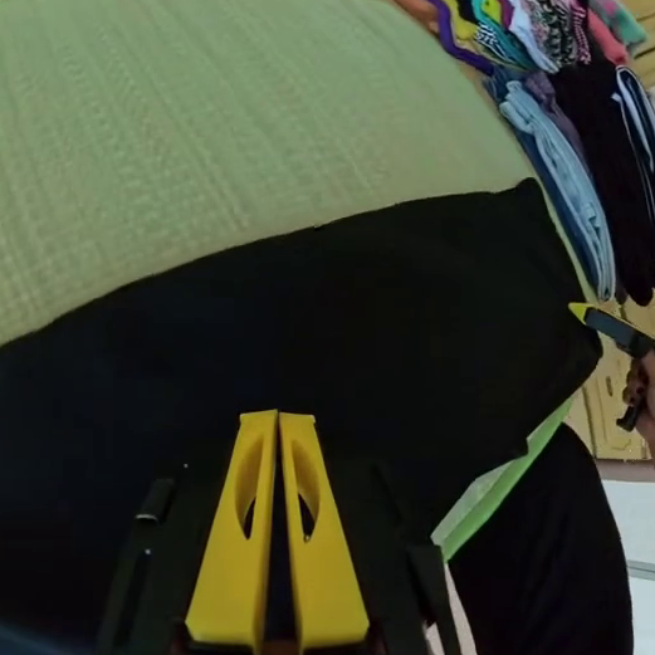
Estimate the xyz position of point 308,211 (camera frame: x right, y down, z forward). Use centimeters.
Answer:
(-1.5, -10.6, 32.4)

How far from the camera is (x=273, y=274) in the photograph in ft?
0.87

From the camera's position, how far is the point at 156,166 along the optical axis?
26.5 cm

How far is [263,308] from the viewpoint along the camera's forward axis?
0.830 ft

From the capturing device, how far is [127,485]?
171mm

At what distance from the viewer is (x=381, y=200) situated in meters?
0.38

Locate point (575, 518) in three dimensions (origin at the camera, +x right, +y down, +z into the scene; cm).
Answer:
(33.5, 21.7, 35.6)

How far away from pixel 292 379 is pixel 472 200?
0.37m

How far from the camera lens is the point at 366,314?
0.30 meters

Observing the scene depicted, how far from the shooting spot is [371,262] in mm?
324

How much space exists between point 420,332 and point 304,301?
4.56 inches

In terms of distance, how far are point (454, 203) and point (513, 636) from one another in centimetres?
54.5

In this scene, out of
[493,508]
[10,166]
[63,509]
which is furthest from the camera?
[493,508]

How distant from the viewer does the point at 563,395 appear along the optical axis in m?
0.45

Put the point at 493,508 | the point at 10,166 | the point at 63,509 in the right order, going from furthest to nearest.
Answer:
the point at 493,508 → the point at 10,166 → the point at 63,509

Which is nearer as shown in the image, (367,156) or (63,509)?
(63,509)

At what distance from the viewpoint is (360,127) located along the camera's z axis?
1.322ft

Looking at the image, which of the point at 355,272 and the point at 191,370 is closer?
the point at 191,370

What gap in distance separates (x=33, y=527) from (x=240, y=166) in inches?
12.54

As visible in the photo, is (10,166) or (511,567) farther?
(511,567)

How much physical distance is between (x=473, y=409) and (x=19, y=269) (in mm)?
402

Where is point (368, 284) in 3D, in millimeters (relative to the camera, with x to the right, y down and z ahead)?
(36, -38, 312)

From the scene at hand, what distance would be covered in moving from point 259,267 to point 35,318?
16.2 centimetres
